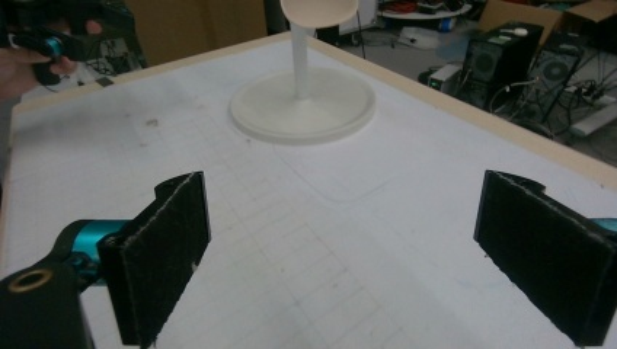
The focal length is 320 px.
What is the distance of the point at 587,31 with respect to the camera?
1.79 meters

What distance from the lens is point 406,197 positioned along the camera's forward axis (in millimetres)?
312

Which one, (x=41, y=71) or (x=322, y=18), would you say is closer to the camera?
(x=322, y=18)

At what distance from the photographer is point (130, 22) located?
0.39 m

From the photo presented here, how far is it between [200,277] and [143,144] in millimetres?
233

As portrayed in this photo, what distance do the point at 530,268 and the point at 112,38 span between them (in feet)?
8.82

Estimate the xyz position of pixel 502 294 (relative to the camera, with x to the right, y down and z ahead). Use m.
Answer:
(0.144, 0.089, 0.232)

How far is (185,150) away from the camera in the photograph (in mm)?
393

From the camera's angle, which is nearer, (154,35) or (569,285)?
(569,285)

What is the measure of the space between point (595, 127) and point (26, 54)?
1883 mm

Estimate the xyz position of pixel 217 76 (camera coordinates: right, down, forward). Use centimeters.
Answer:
(-16.1, -17.4, 56.2)

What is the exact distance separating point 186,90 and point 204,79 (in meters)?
0.05

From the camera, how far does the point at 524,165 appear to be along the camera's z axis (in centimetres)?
34.0

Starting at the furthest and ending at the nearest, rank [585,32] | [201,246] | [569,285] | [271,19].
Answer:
[271,19] > [585,32] > [201,246] > [569,285]

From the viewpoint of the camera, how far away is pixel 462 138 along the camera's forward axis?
1.248 feet

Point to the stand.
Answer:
[301,102]

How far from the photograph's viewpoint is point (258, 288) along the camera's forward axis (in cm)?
24.6

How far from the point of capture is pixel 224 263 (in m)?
0.26
